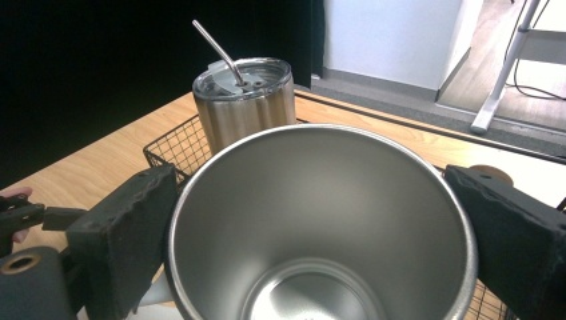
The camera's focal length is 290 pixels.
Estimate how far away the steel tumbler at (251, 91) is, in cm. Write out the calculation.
True span ≈ 8.3 cm
Opposite edges: (198, 110), (292, 77)
Span in pixels = √((292 − 198)² + (110 − 77)²) = 100 px
Distance from the camera = focal length × true span / span in pixels = 290 × 8.3 / 100 = 24.1 cm
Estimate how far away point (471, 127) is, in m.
1.430
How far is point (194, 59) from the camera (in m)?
1.287
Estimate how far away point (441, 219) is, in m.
0.083
